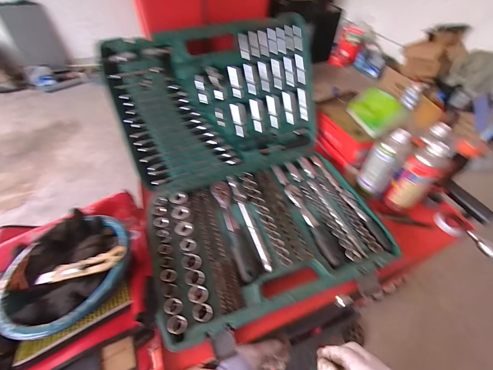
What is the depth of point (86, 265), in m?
0.39
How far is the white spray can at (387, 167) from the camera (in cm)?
50.0
